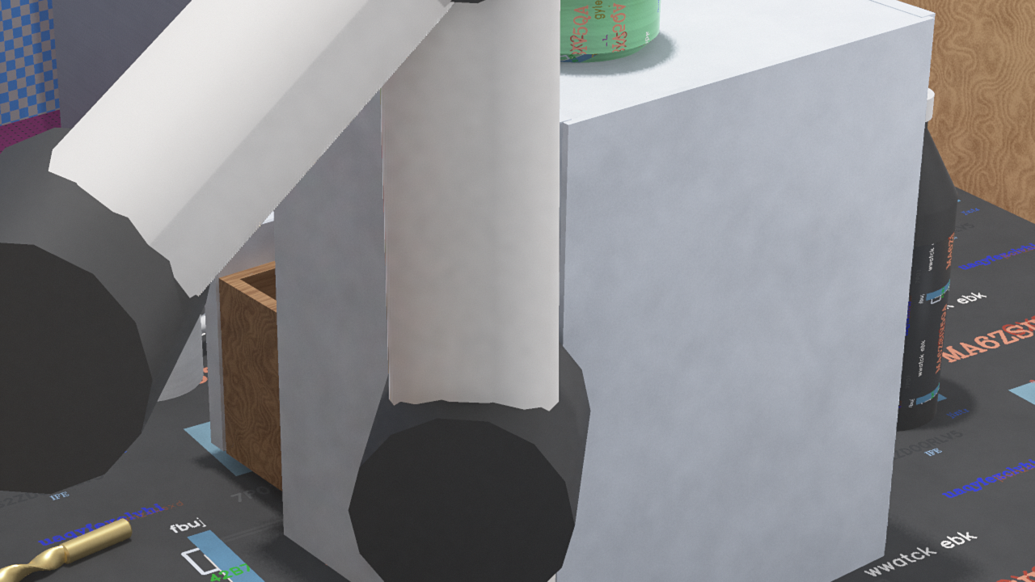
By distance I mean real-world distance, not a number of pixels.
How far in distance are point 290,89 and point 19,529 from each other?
52.6cm

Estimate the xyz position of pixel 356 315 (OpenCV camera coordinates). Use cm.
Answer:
(-7.7, 1.2, 112.8)

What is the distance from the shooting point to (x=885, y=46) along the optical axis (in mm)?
1088

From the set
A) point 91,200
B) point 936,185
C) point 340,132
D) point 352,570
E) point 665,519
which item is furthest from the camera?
point 936,185

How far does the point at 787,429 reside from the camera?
44.82 inches

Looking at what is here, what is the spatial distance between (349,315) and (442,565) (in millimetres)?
224

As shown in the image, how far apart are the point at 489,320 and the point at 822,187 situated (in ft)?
0.814

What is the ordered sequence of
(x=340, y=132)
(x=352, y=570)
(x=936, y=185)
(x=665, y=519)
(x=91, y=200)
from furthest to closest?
(x=936, y=185), (x=352, y=570), (x=665, y=519), (x=340, y=132), (x=91, y=200)

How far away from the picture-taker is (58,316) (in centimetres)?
72.8

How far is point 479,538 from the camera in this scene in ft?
3.052

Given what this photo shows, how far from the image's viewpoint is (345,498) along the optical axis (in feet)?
3.875

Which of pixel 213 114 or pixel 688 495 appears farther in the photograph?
pixel 688 495

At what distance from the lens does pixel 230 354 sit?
1266 mm

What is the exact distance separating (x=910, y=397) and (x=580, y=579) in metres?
0.341

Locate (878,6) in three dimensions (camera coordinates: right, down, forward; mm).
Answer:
(171, -135, 1119)

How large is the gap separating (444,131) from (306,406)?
1.125 feet

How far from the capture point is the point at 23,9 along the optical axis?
12.214 feet

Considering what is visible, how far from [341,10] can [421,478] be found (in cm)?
20.9

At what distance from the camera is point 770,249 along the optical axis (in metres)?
1.084

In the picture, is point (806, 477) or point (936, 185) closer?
point (806, 477)

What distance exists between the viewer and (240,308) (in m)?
1.245

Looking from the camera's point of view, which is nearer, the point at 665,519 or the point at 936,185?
the point at 665,519

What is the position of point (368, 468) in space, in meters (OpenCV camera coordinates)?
(-0.058, 0.069, 0.921)
